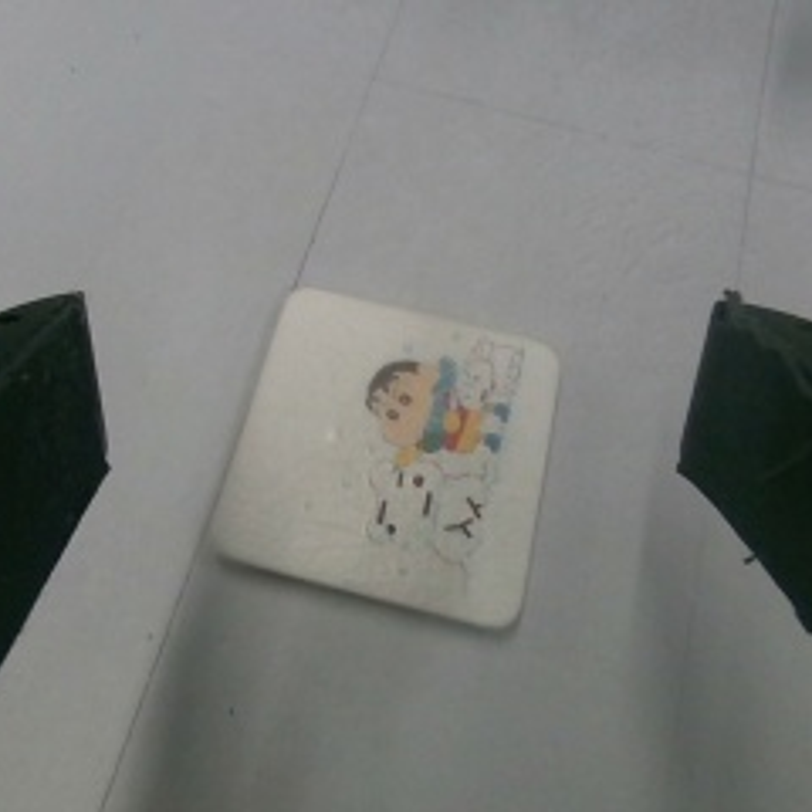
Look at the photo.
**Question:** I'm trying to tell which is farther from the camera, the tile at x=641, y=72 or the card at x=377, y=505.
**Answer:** The tile

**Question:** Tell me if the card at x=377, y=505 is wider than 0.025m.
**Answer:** Yes

